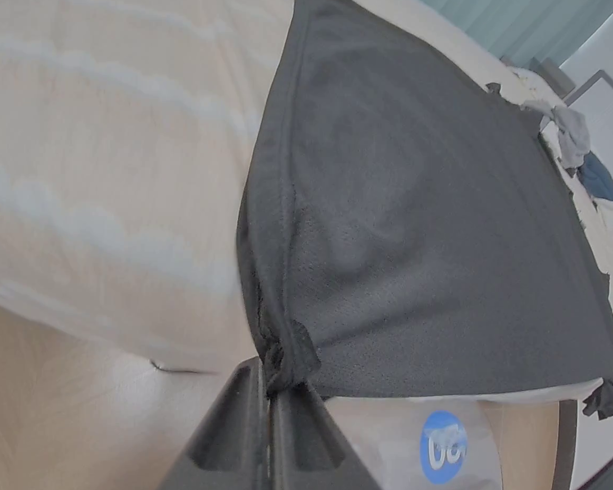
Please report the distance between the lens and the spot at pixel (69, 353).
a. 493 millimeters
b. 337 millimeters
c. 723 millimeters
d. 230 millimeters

b

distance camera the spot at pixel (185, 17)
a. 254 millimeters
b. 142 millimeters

b

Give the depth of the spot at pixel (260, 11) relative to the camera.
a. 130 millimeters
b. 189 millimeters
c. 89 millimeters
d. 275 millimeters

b

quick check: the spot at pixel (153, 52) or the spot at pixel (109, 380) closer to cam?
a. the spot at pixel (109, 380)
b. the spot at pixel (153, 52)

b

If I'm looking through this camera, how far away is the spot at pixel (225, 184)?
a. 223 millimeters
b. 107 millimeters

b

